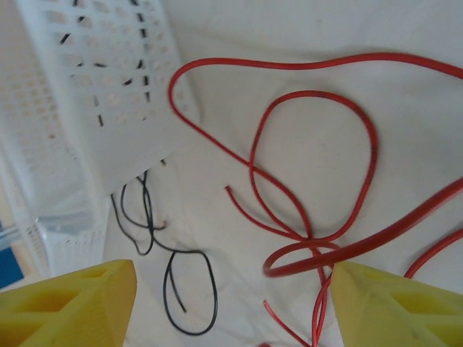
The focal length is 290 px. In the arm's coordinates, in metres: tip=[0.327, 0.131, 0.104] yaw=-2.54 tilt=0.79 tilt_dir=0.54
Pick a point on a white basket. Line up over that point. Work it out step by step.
White basket: at (87, 121)
Going straight down, the gripper lands at: (353, 188)
Gap right in the picture ≈ -0.084 m
Gap up in the picture ≈ 0.038 m
Picture right, in the arm's axes = (cos(yaw), sin(yaw)) = (cos(-2.54), sin(-2.54)) = (-0.824, -0.566)
Picture up, in the arm's axes = (-sin(yaw), cos(yaw)) = (0.566, -0.824)
Move = gap right × picture right + gap up × picture up = -0.084 × (-0.824, -0.566) + 0.038 × (0.566, -0.824) = (0.091, 0.016) m
New position = tip + move = (0.327, 0.131) + (0.091, 0.016) = (0.418, 0.147) m
Length of the move = √(0.091² + 0.016²) = 0.092 m
Lined up already (within 0.02 m)? 0.092 ≥ 0.02, so no
